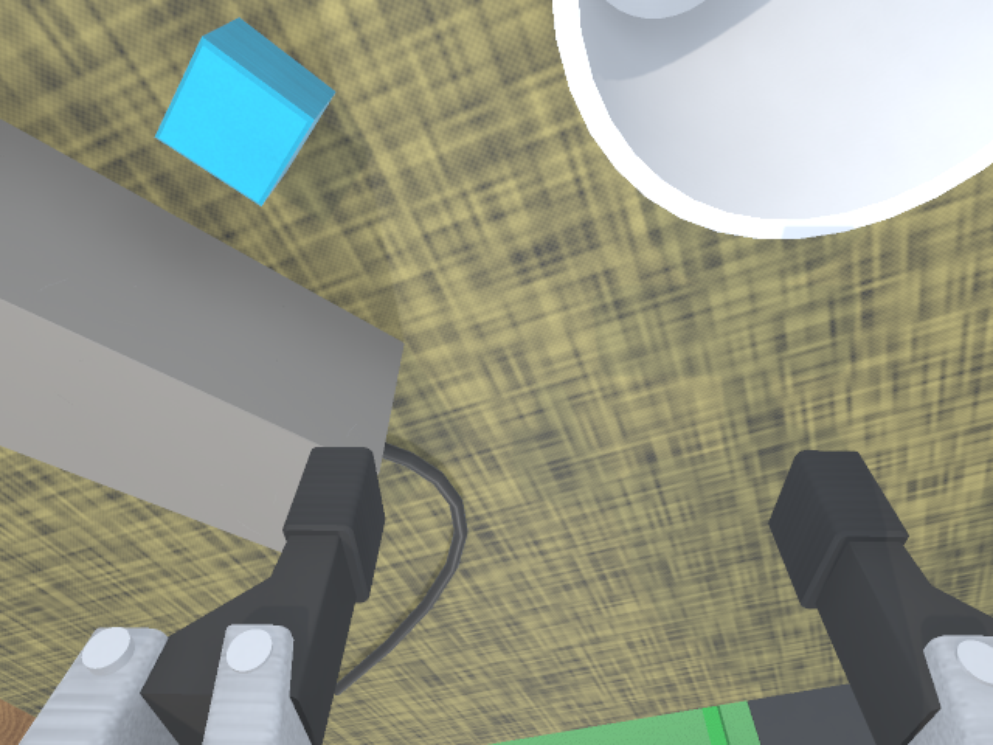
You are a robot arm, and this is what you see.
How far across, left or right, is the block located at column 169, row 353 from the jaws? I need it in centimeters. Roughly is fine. 10 cm to the left
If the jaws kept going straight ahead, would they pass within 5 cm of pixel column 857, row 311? no
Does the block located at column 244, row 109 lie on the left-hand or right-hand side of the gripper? left
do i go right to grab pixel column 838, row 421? yes
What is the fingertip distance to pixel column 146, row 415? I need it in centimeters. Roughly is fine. 12 cm
